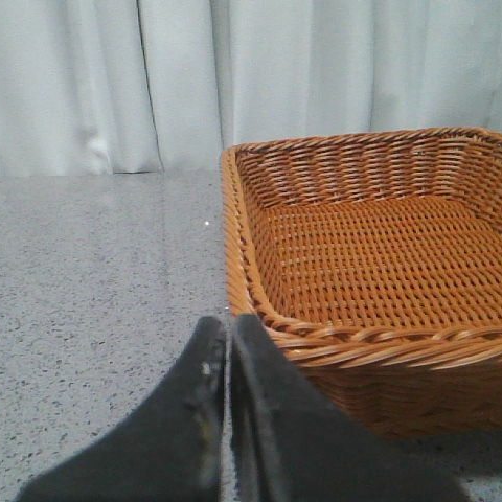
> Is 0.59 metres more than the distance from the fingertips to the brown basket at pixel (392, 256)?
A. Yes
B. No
A
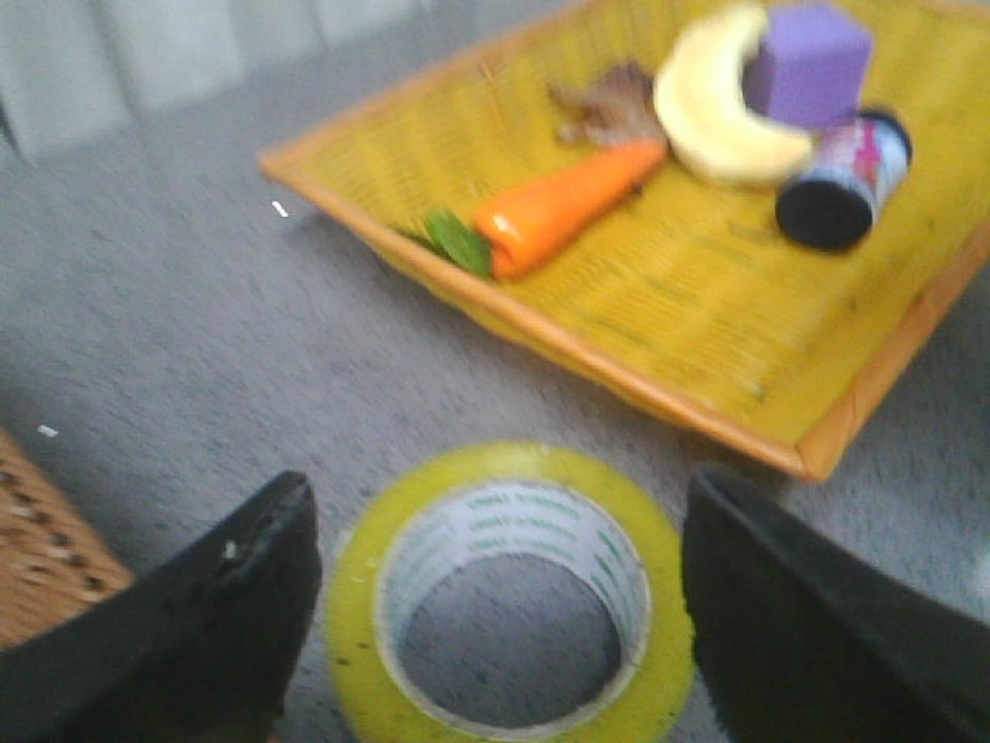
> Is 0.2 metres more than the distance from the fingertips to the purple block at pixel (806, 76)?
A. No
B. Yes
A
